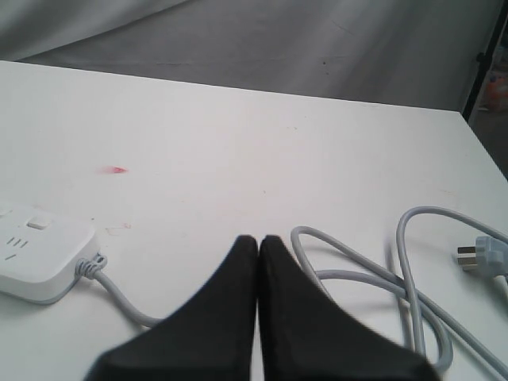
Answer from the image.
For the plug at (483, 257), what's the left/right correction for the gripper? Answer in metres. A rough figure will do.
right by 0.21
How much more forward travel do the fingers need to be level with the plug at (483, 257)? Answer in metres. A rough figure will do. Digits only.
0.20
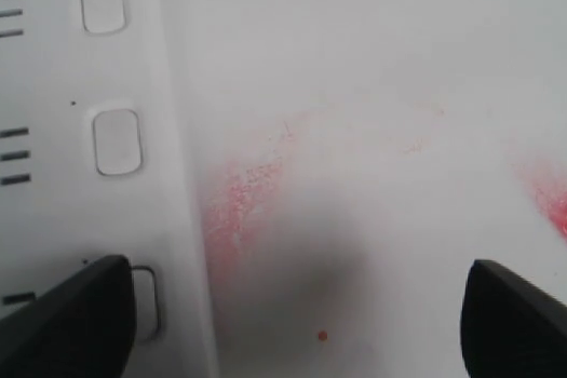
For the end switch at (147, 302), what's the left/right correction for the gripper? Answer in metres. A rough figure will do.
left by 0.03
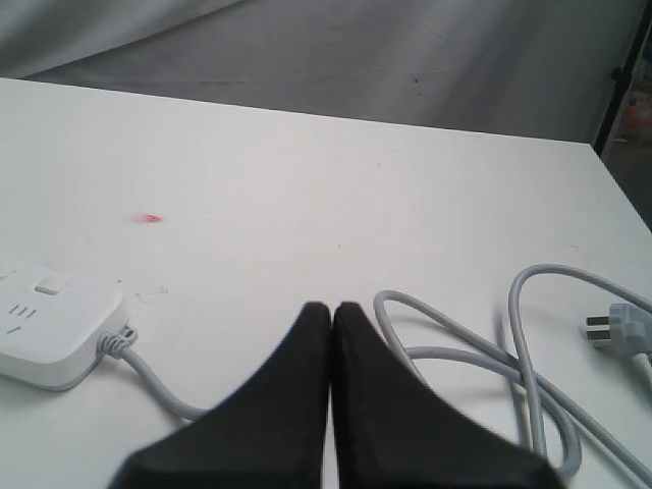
For the plug at (615, 328), what's the left/right correction for the gripper? Answer in metres. A rough figure will do.
right by 0.20
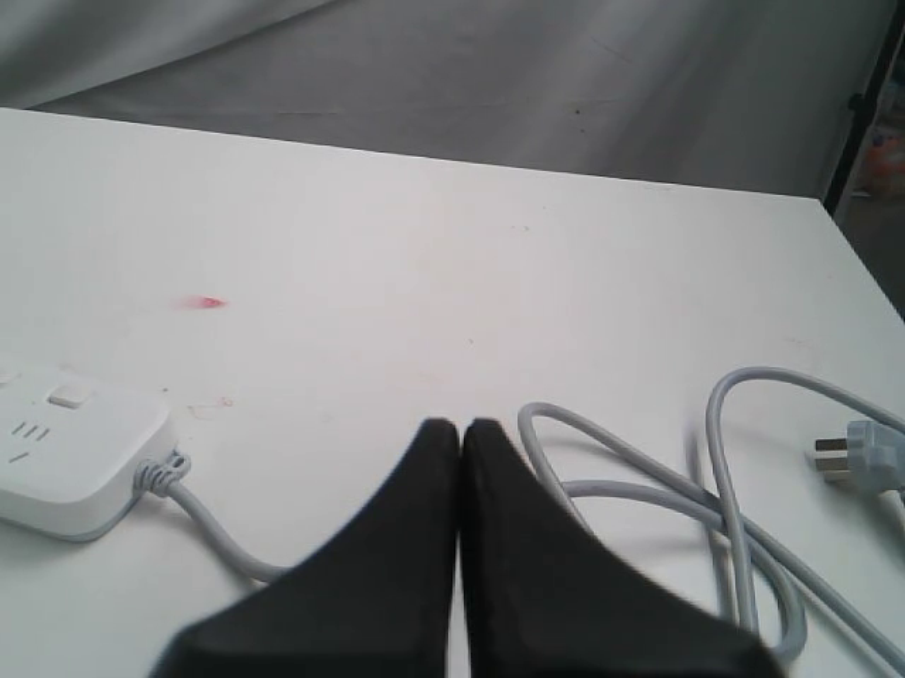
For the plug at (860, 455), what's the left/right correction for the gripper? Answer in metres. A rough figure will do.
right by 0.21
